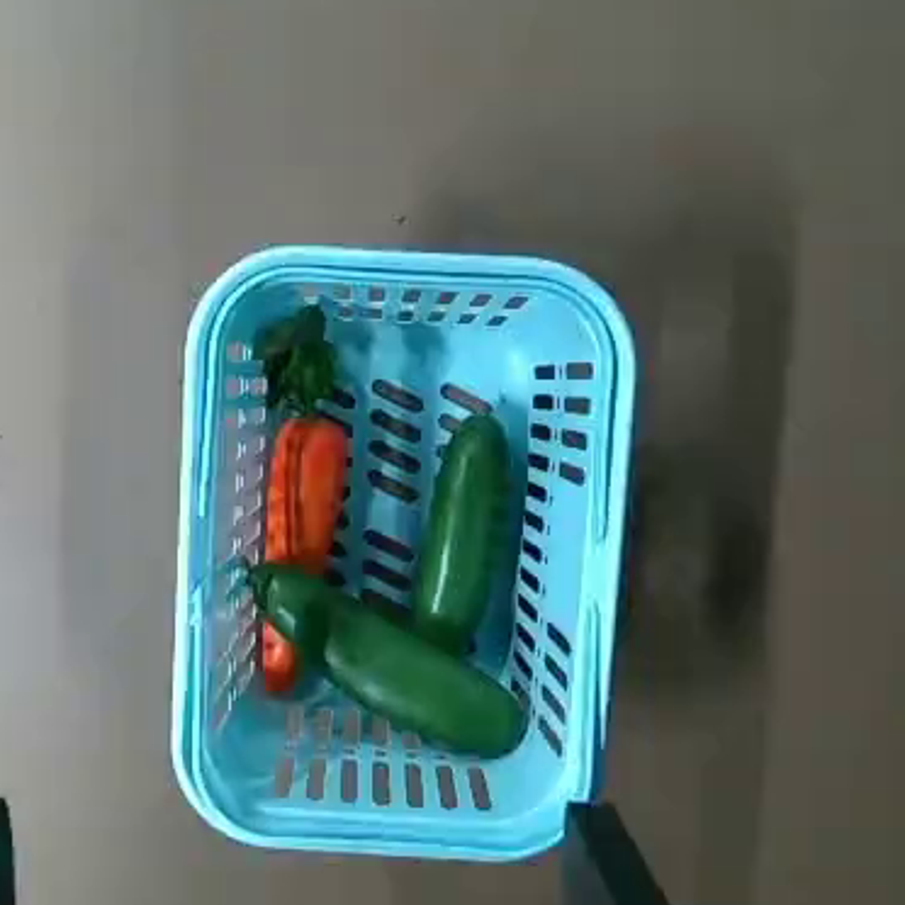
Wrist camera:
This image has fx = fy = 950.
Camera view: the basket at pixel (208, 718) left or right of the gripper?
Left

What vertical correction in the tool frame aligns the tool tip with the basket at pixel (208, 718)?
Down 0.092 metres

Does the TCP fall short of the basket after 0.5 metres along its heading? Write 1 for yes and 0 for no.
0

